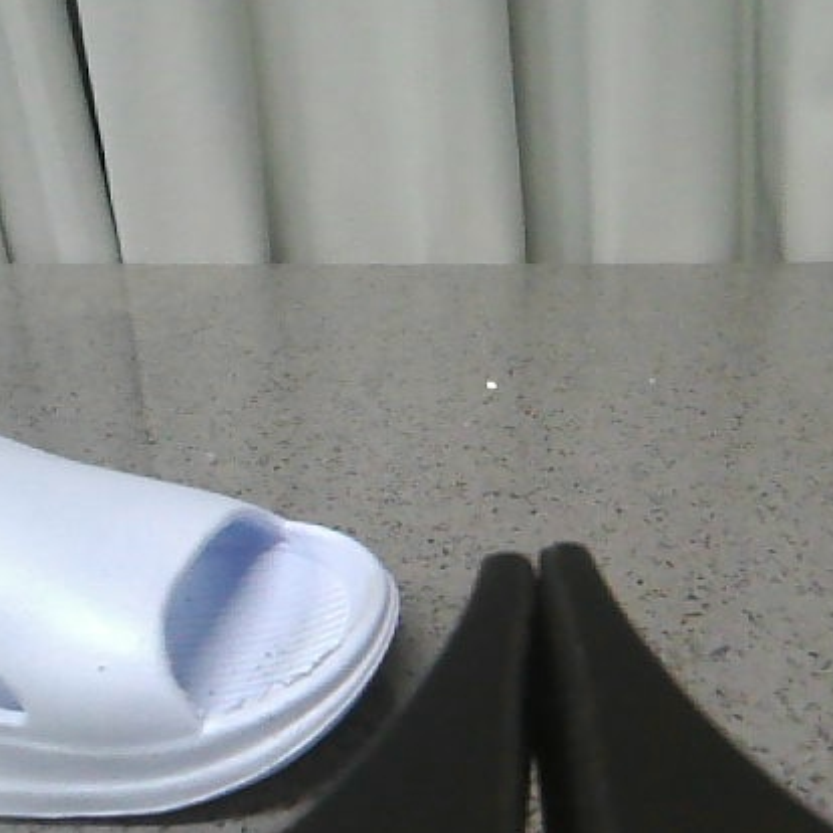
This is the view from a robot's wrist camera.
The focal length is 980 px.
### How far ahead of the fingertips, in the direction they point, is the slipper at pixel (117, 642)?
about 8.2 cm

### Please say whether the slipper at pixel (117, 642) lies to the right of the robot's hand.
nope

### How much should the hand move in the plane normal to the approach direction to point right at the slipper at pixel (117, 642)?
left: 9.1 cm and down: 6.3 cm

